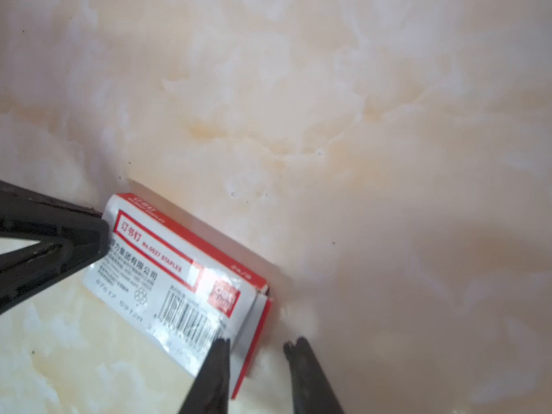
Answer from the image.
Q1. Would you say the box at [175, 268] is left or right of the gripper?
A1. Left.

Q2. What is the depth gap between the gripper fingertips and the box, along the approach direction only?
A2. 1.0 inches.

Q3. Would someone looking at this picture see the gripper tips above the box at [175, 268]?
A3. No.

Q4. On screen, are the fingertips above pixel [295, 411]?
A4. Yes.

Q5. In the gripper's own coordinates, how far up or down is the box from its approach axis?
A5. Up by 0.4 inches.

